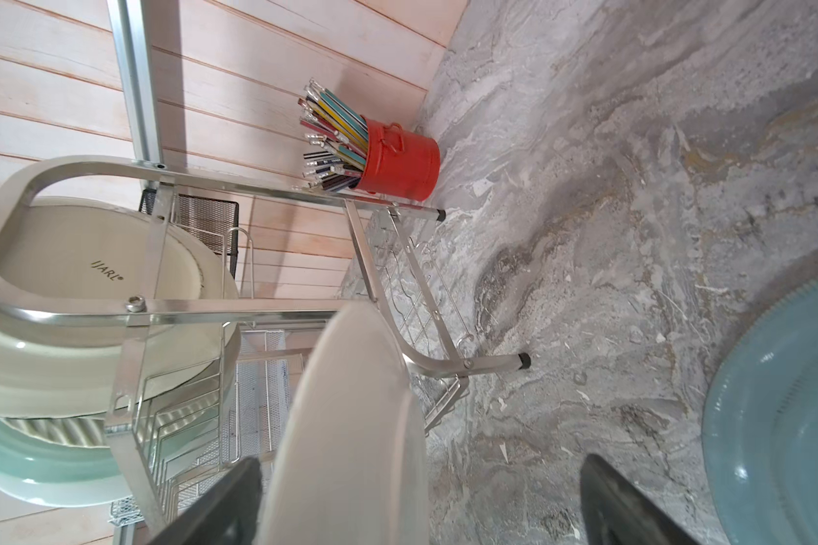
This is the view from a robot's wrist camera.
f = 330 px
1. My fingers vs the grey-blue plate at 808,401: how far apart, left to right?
Right 20.7 cm
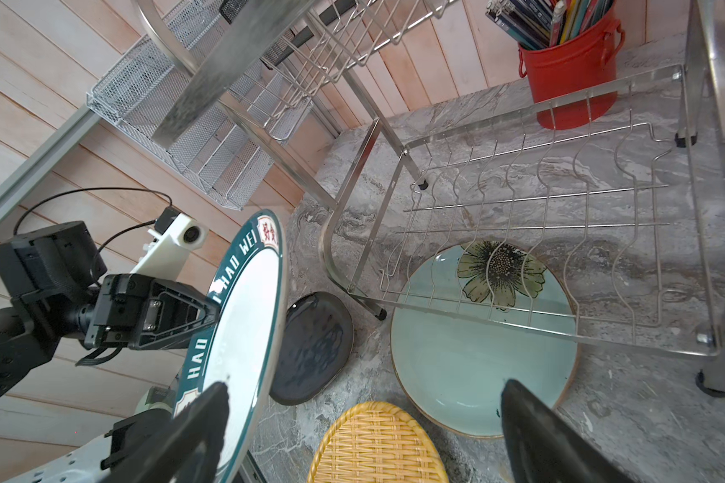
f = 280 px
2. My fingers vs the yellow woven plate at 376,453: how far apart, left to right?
Right 1.6 cm
